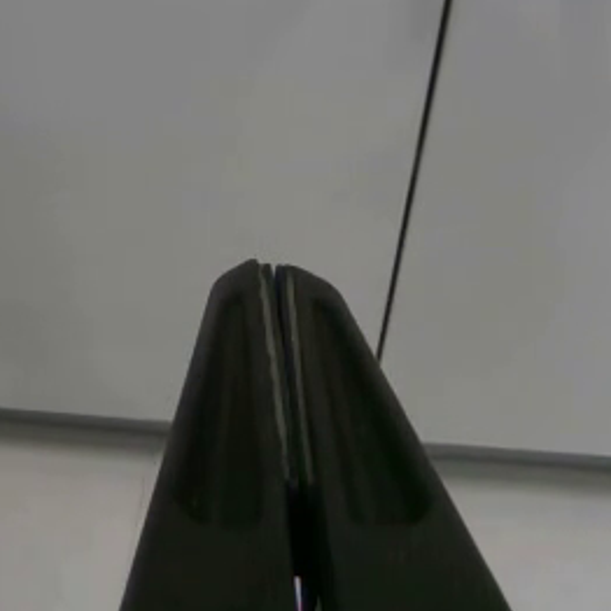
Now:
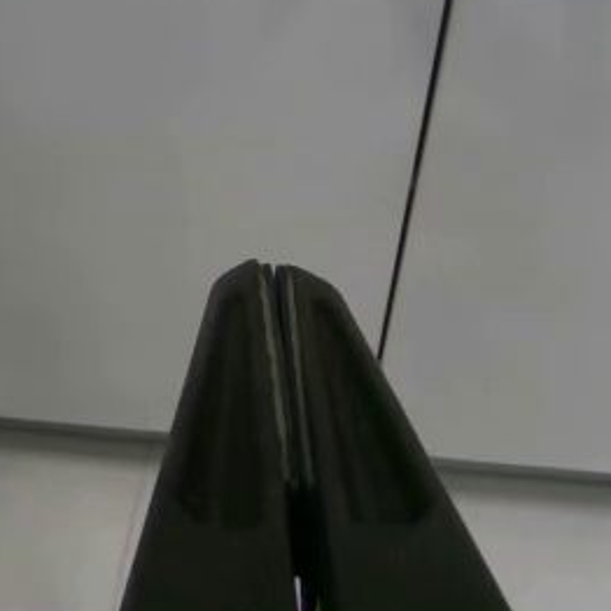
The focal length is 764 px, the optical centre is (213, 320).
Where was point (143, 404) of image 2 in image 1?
[145, 394]
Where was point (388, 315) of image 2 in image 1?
[389, 305]
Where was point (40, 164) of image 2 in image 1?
[48, 156]
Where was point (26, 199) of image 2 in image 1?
[34, 191]
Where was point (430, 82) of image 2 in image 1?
[431, 74]
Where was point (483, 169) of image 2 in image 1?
[482, 159]
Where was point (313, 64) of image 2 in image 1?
[317, 56]
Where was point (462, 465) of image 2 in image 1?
[457, 450]
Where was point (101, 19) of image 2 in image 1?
[110, 13]
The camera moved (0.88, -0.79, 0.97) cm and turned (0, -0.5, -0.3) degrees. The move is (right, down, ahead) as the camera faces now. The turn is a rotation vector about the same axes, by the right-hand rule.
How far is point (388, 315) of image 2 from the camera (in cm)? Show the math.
In image 1: (389, 305)
Lens distortion: small
Without the rotation = (389, 305) rotated by (0, 0.5, 0.3) degrees = (396, 306)
Disparity in y = 306 - 315 = -9 px, too small to triangulate
Depth by eye ≈ 60.1 cm
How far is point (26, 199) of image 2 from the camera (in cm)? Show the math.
In image 1: (34, 191)
Lens distortion: small
Without the rotation = (34, 191) rotated by (0, 0.5, 0.3) degrees = (42, 190)
Disparity in x = 42 - 26 = 16 px
Pixels from centre = 42 - 213 = -171 px
Depth = (focal length · move right - pixels from centre · move ahead) / disparity = (764 · 0.88 - (-171) · 0.97) / 16 = (672.32 - (-165.87)) / 16 = 838.19 / 16 = 52.4 cm
